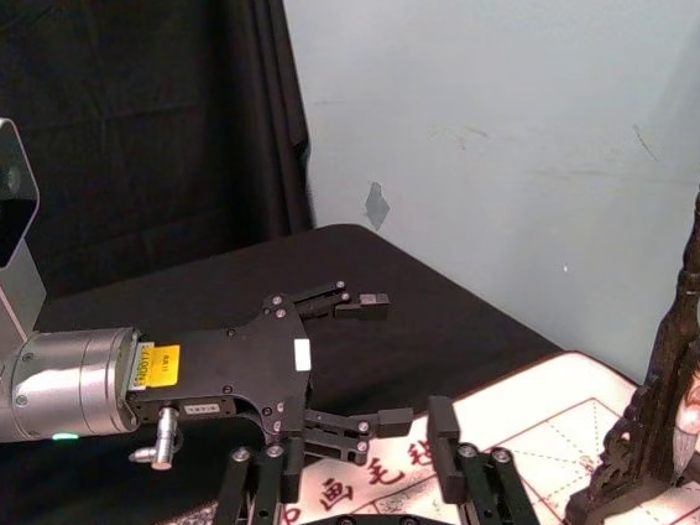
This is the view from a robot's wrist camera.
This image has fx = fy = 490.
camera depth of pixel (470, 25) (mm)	443
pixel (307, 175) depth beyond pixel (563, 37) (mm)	524
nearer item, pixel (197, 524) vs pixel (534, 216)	pixel (197, 524)
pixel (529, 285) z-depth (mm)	465
